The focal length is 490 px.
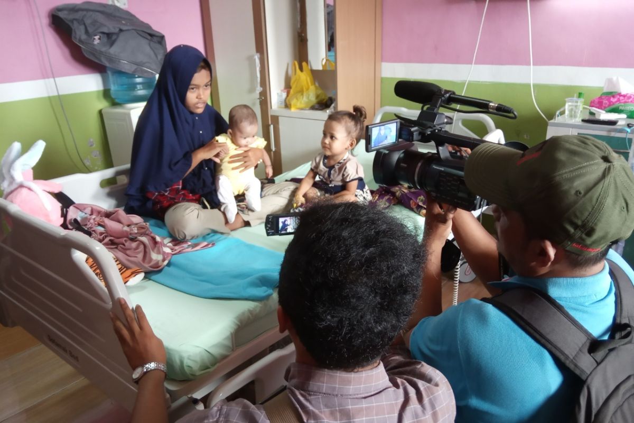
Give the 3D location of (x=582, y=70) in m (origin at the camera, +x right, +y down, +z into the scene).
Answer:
(1.38, -0.73, 2.53)

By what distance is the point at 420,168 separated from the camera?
102 cm

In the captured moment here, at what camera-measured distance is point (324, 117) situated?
3072mm

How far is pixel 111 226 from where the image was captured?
1.66 metres

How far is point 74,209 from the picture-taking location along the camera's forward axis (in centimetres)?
172

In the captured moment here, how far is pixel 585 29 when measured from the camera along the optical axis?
97.1 inches

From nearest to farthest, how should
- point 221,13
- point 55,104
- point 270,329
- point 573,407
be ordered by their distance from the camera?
point 573,407 < point 270,329 < point 55,104 < point 221,13

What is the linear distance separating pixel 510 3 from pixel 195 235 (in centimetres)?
208

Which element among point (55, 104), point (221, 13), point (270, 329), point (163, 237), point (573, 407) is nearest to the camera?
point (573, 407)

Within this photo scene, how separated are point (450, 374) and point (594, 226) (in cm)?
32

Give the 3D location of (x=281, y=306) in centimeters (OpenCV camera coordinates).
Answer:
(-5, 14, 72)

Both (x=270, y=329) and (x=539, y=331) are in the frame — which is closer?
(x=539, y=331)

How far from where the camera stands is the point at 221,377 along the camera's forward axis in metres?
1.38

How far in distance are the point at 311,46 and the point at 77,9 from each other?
145cm

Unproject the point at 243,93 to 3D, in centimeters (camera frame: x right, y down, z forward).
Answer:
(-53, -85, 349)

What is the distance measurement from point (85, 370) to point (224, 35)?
2564 millimetres

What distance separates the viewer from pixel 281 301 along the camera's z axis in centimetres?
71

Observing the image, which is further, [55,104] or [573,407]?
[55,104]

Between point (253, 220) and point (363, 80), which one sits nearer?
point (253, 220)

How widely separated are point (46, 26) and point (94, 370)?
211 centimetres

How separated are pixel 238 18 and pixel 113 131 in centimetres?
119

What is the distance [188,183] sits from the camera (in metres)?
2.14

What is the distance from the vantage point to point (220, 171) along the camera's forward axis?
2172mm
